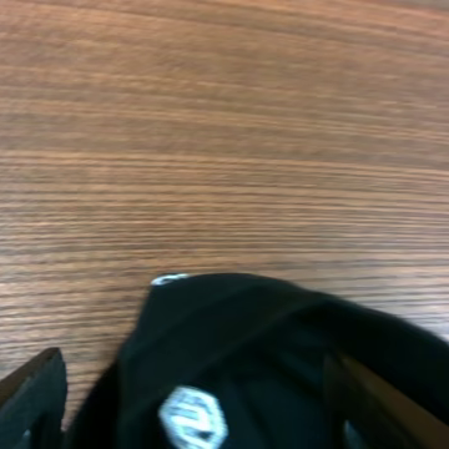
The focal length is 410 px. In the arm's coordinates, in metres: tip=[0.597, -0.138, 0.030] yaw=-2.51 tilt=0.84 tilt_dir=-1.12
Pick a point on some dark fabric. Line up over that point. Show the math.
Dark fabric: pixel (237, 332)
Where the gripper would land: (174, 371)
Error right in the picture ≈ 0.020 m
Error up in the picture ≈ 0.012 m
Picture right, in the arm's axes = (cos(yaw), sin(yaw)) = (cos(-2.51), sin(-2.51)) = (-0.807, -0.590)
Picture up, in the arm's axes = (-sin(yaw), cos(yaw)) = (0.590, -0.807)
Move = error right × picture right + error up × picture up = 0.020 × (-0.807, -0.590) + 0.012 × (0.590, -0.807) = (-0.009, -0.021) m
Goal = tip + move = (0.597, -0.138) + (-0.009, -0.021) = (0.588, -0.159) m
Distance to move = √((-0.009)² + (-0.021)²) = 0.023 m
Lined up to begin with (within 0.02 m)? 0.023 ≥ 0.02, so no
